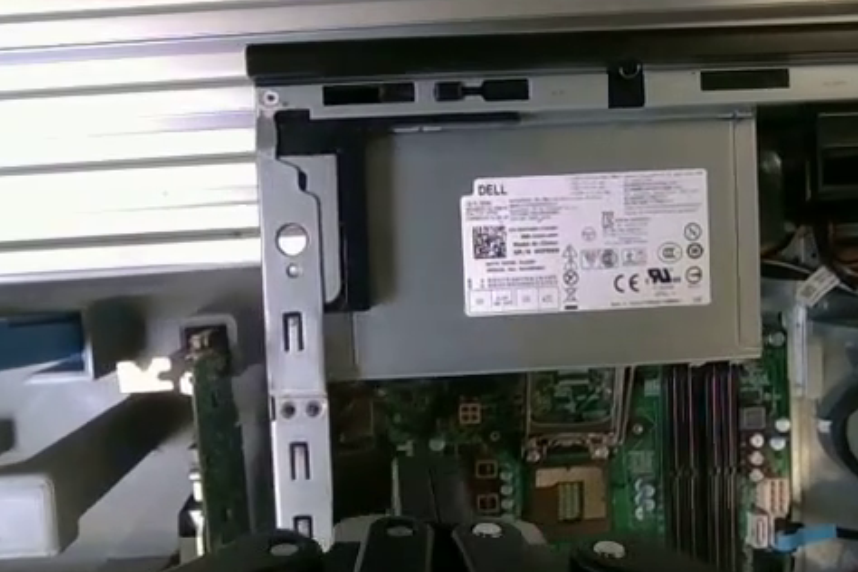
[request] Check the length of the power supply located at (587, 243). (Unit: inches) A rough figure will do.
[reply] Maybe 5in.
[request] What's the minimum gripper opening that fits around the power supply located at (587, 243), in inches? A rough figure will do.
[reply] The power supply located at (587, 243): about 3in.
[request] which is nearer, the grey fixture located at (107, 422) or the power supply located at (587, 243)
[reply] The power supply is in front.
[request] What's the as-the-crow-flies distance from the grey fixture located at (107, 422) to the power supply located at (587, 243), in inches? A rough figure will do.
[reply] 9in or so.
